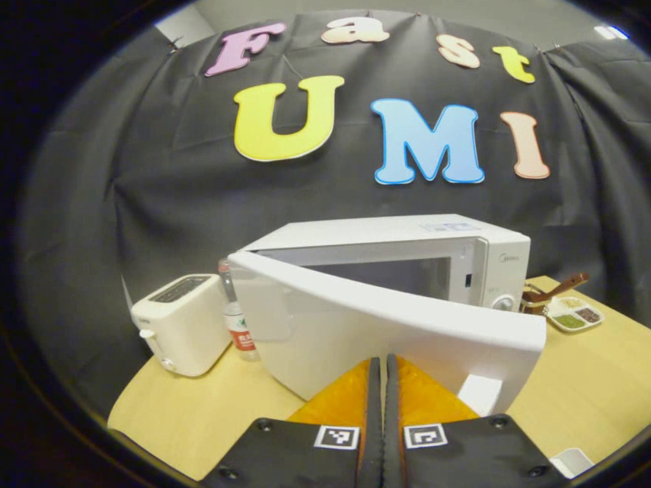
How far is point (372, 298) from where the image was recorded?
153 millimetres

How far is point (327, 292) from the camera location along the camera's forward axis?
0.17 meters

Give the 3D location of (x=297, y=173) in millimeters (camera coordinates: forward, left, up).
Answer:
(670, 87, 227)

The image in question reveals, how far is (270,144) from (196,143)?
0.27 m

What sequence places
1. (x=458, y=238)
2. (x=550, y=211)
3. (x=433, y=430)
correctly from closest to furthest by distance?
(x=433, y=430) → (x=458, y=238) → (x=550, y=211)

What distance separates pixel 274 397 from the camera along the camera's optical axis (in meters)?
0.34

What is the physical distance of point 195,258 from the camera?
28.19 inches

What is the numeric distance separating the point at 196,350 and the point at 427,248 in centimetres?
47.5

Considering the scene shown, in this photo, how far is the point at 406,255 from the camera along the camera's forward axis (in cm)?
32.0

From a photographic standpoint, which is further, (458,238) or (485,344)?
(458,238)

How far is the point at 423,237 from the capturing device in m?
0.32

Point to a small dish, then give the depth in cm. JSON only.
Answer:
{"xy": [573, 314], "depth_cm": 34.5}

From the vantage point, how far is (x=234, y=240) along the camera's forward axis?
0.70m

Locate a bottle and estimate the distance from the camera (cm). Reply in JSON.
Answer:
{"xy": [237, 320], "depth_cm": 43.9}

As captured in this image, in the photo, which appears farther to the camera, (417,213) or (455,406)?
(417,213)

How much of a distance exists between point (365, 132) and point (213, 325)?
0.70 metres

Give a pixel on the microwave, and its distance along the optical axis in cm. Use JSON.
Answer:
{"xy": [427, 256], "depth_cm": 31.8}

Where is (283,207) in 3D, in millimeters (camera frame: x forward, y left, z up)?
(687, 123, 117)

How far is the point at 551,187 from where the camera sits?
23.85 inches

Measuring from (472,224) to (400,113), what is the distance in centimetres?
49.1

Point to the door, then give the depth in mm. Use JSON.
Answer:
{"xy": [381, 336], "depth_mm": 141}
